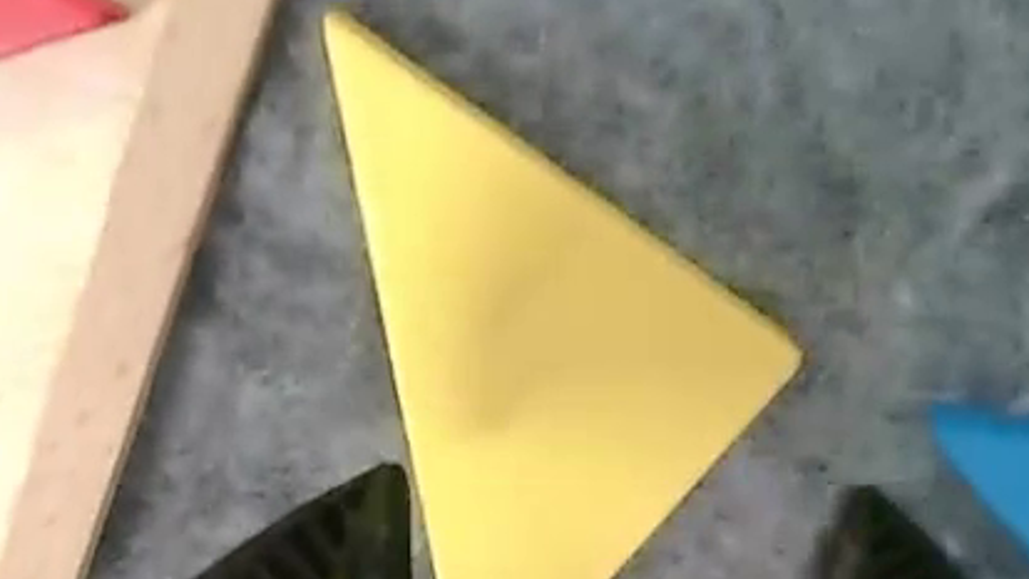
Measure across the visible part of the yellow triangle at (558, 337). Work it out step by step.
Real span ~ 4.3 cm
Endpoints: (393, 371), (736, 301)
Span in pixels = sqrt((736 - 393)**2 + (371 - 301)**2) = 350 px
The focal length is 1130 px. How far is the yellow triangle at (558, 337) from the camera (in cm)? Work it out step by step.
Distance = focal length * real span / span in pixels = 1130 * 4.3 / 350 = 13.9 cm
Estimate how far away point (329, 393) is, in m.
0.15
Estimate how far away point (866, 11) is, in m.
0.13
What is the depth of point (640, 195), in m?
0.14
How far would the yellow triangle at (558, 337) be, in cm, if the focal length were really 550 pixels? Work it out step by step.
Distance = focal length * real span / span in pixels = 550 * 4.3 / 350 = 6.8 cm
